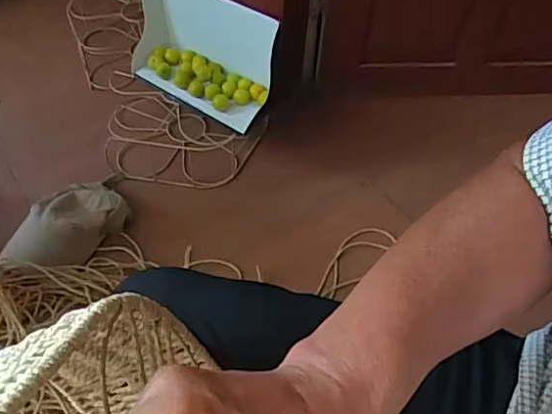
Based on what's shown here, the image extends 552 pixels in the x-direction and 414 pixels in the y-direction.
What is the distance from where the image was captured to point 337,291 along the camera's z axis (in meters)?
0.957

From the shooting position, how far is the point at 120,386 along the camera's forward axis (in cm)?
40.1

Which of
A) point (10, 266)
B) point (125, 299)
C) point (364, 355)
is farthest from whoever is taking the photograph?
point (10, 266)

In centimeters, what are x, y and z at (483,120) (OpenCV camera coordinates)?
(46.8, -19.5, 130.6)

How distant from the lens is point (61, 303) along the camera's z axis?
32.69 inches

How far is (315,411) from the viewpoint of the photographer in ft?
0.802

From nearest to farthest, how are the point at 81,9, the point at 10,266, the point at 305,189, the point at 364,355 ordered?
the point at 364,355
the point at 10,266
the point at 305,189
the point at 81,9

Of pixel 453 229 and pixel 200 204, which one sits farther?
pixel 200 204

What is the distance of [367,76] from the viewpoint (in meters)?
1.186

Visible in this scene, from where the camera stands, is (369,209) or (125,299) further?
(369,209)

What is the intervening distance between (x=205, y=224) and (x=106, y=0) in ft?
2.009

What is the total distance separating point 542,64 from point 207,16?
0.741m

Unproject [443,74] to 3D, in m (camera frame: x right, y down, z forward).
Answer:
(0.360, -0.286, 1.240)

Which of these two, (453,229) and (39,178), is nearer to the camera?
(453,229)

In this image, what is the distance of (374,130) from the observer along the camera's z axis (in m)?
1.232

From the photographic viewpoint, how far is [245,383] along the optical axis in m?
0.241

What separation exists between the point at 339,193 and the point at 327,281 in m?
0.215

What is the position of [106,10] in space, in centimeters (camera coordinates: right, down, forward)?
(-39.4, -45.7, 124.7)

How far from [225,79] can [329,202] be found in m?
0.317

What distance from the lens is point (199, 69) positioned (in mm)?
1080

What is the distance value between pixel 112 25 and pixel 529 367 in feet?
3.798

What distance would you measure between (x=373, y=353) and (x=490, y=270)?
0.108m

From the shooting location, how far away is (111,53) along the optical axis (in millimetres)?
1245
